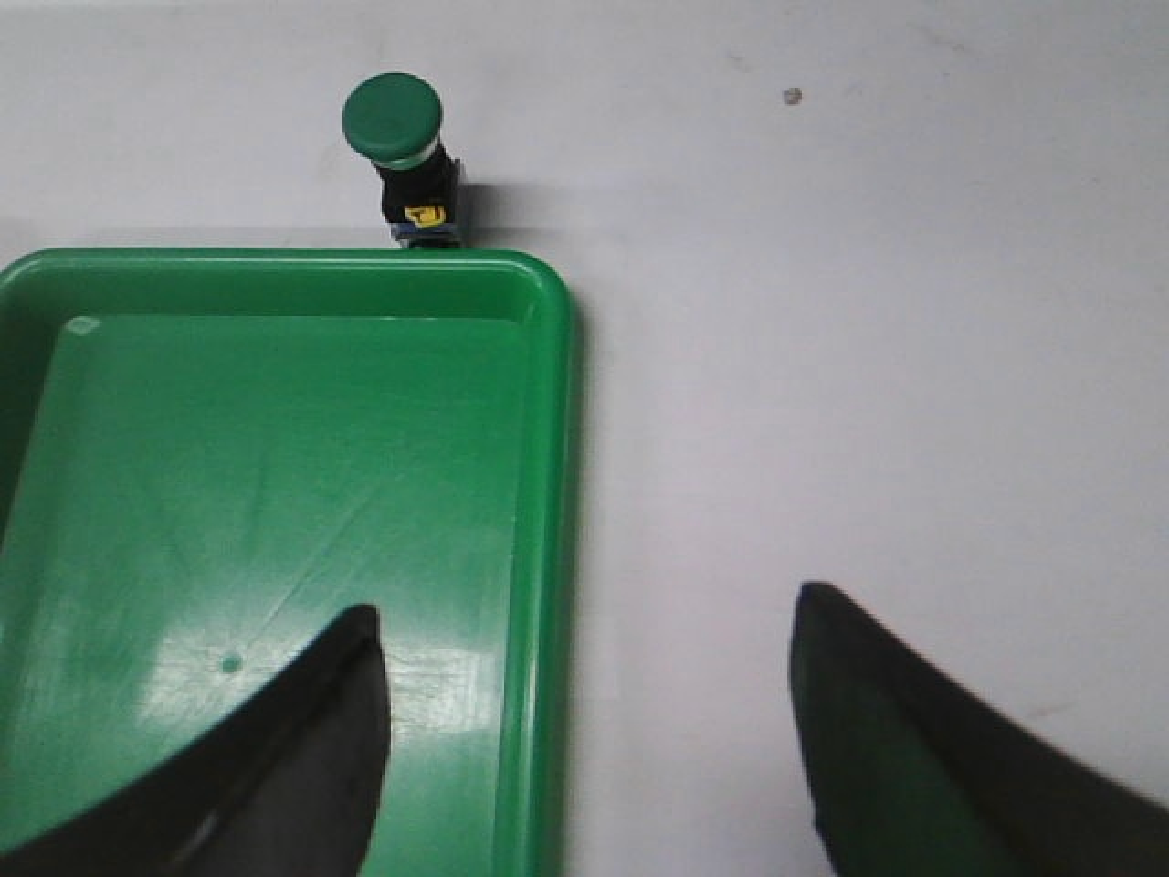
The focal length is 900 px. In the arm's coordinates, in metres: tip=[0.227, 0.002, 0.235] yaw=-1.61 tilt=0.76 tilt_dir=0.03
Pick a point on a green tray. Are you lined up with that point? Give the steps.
Green tray: at (548, 547)
Spot straight below the gripper: (642, 751)
Gap right in the image ≈ -0.031 m
Gap up in the image ≈ 0.069 m
Image right, in the arm's axes = (cos(yaw), sin(yaw)) = (cos(-1.61), sin(-1.61)) = (-0.039, -0.999)
Image up, in the arm's axes = (-sin(yaw), cos(yaw)) = (0.999, -0.039)
Move = gap right × image right + gap up × image up = -0.031 × (-0.039, -0.999) + 0.069 × (0.999, -0.039) = (0.070, 0.028) m
New position = tip + move = (0.227, 0.002) + (0.070, 0.028) = (0.297, 0.030) m
Distance to move = √(0.070² + 0.028²) = 0.075 m
Lined up (within 0.02 m)? 0.075 ≥ 0.02, so no
